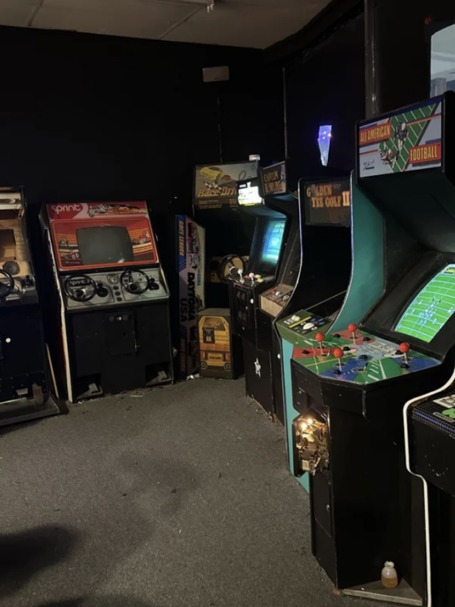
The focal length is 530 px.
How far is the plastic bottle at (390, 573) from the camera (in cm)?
201.4
